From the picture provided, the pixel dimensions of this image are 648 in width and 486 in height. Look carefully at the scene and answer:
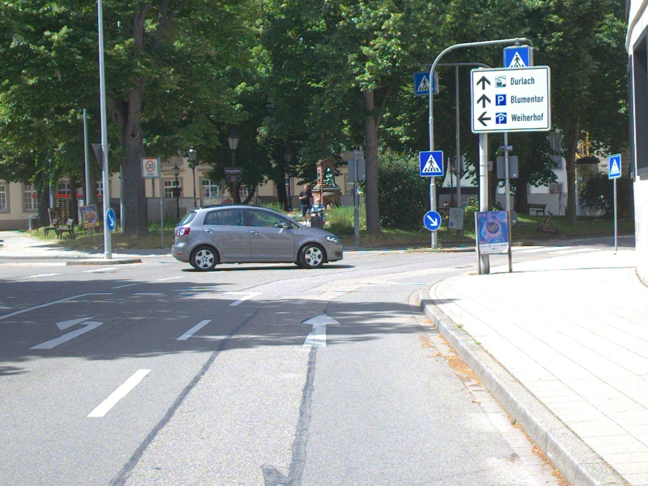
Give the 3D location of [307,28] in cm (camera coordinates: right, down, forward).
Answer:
(-60, -784, 5390)

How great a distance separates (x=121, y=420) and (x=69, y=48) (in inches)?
1502

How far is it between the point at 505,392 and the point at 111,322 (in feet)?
28.4

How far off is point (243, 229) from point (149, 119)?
16.0m

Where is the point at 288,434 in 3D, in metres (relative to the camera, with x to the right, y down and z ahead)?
(-0.23, 1.23, 9.48)

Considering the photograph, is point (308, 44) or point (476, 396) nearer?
point (476, 396)

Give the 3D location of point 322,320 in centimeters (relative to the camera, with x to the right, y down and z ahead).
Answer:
(-1, 100, 1900)

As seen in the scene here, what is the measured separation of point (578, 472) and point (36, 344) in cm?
916

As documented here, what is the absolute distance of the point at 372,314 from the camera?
2030 centimetres

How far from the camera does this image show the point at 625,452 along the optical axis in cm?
797

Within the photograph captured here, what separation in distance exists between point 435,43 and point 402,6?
2.23 metres

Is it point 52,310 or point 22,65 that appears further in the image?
point 22,65

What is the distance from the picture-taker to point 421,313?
67.3 ft

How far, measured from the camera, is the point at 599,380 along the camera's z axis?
11.0 metres

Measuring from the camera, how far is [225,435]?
376 inches

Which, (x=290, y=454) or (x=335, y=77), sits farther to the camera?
(x=335, y=77)

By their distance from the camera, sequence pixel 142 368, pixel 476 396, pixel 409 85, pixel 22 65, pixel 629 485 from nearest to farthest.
pixel 629 485
pixel 476 396
pixel 142 368
pixel 22 65
pixel 409 85

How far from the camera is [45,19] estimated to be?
155ft

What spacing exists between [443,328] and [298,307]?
4290 millimetres

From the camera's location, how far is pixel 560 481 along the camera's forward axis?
25.6ft

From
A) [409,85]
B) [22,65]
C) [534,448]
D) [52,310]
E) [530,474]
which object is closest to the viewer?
[530,474]

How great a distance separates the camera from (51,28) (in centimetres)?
4818

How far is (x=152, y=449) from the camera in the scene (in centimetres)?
891
